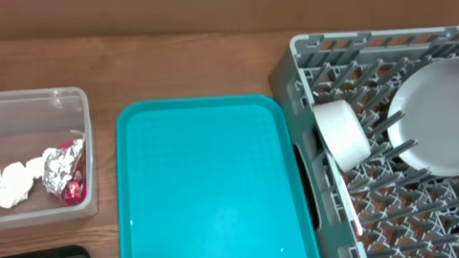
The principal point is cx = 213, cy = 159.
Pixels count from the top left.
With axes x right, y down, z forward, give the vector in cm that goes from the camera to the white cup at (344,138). (19.1, -3.0, 45.0)
